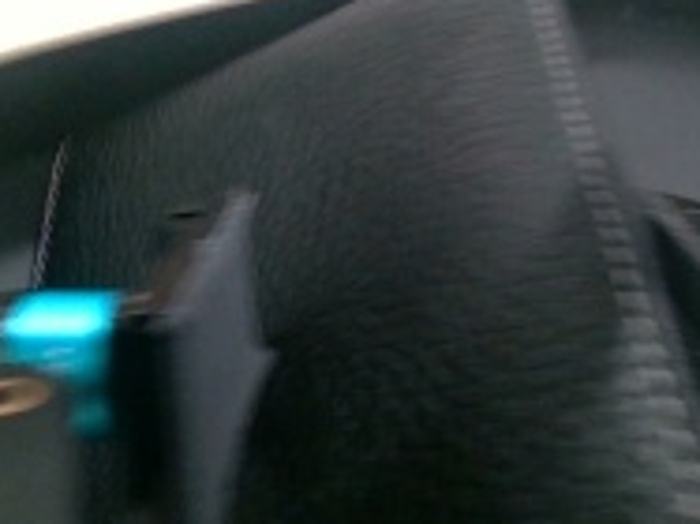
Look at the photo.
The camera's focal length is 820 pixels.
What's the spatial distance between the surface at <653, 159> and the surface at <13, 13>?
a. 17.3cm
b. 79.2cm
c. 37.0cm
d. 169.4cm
a. 17.3cm
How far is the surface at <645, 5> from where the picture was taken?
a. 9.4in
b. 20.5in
a. 9.4in
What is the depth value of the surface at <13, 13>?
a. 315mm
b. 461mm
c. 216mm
c. 216mm
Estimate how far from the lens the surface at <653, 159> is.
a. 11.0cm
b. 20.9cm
b. 20.9cm
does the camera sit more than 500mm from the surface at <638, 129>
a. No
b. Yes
a. No
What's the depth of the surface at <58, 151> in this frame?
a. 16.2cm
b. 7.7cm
a. 16.2cm
